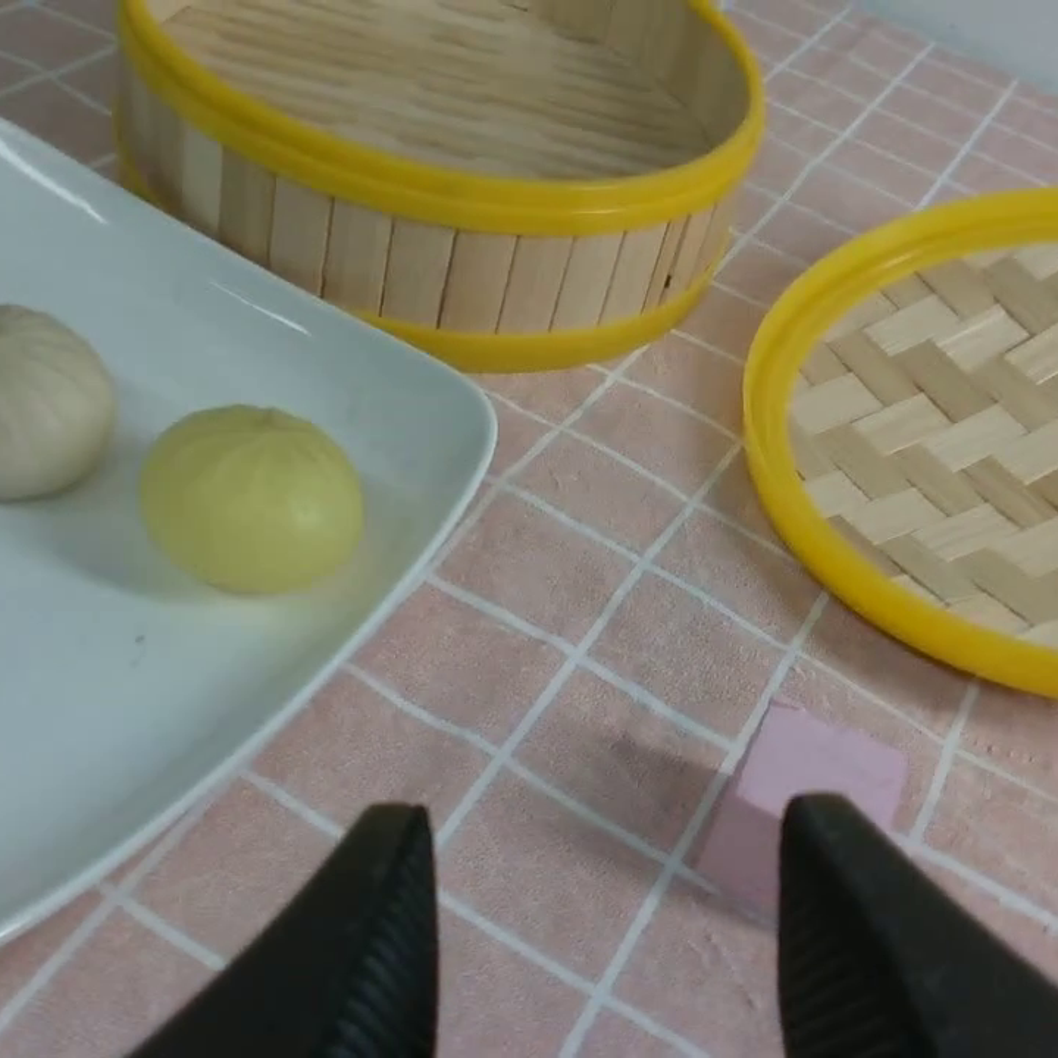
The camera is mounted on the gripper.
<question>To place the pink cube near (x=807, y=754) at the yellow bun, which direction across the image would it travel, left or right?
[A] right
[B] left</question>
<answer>[B] left</answer>
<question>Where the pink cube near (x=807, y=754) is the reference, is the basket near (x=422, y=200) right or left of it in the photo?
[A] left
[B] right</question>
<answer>[A] left</answer>
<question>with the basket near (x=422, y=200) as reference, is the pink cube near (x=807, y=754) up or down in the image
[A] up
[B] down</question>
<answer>[B] down</answer>
